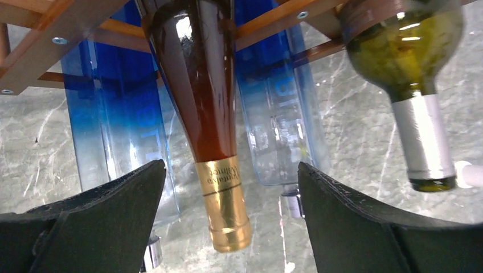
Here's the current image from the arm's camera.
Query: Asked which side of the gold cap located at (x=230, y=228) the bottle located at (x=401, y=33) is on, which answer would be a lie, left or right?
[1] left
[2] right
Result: [1] left
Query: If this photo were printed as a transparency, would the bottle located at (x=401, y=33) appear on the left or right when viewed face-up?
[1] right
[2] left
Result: [1] right
